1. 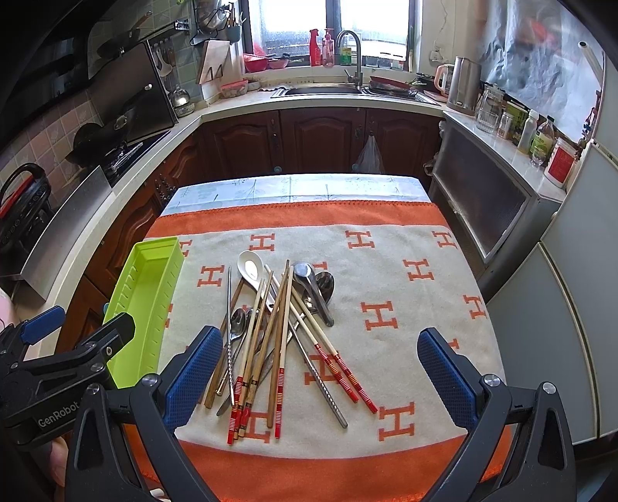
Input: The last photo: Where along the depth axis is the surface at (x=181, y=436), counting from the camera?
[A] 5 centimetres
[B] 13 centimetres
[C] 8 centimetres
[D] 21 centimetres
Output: D
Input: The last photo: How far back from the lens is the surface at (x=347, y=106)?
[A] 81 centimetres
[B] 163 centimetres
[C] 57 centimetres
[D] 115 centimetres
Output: A
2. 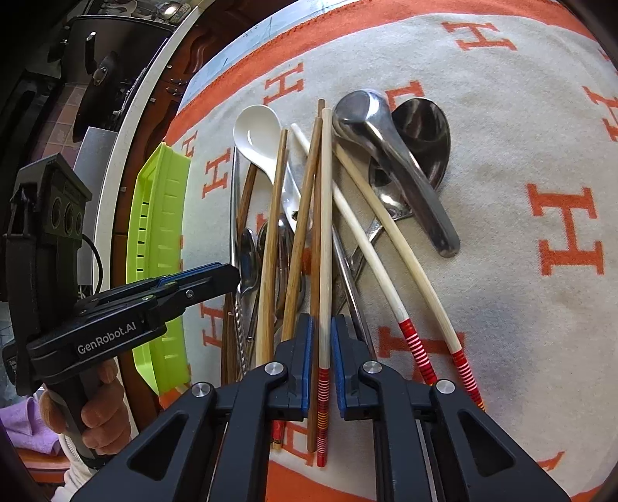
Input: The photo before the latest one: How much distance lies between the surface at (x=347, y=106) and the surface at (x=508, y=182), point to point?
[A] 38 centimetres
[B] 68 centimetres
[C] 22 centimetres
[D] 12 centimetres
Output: B
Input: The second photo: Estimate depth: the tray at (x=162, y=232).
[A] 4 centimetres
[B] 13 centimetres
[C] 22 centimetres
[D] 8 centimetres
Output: C
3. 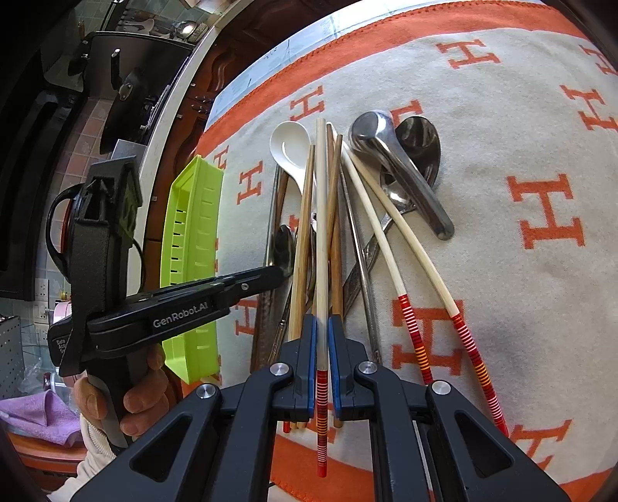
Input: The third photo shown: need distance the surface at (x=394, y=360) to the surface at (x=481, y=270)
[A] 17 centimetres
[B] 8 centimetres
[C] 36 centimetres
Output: B
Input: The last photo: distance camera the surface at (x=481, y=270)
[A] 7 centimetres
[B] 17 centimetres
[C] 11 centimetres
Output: C
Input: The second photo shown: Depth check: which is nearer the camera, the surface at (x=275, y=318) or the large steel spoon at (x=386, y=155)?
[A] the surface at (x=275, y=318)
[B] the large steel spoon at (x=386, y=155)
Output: B
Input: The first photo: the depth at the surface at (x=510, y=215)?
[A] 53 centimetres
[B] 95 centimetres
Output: A
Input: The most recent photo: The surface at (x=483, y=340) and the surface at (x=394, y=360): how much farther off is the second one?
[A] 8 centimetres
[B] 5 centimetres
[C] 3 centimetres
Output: C
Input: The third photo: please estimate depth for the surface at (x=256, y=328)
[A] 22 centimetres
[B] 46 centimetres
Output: A
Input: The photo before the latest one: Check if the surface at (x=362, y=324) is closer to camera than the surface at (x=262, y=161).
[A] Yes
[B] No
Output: A
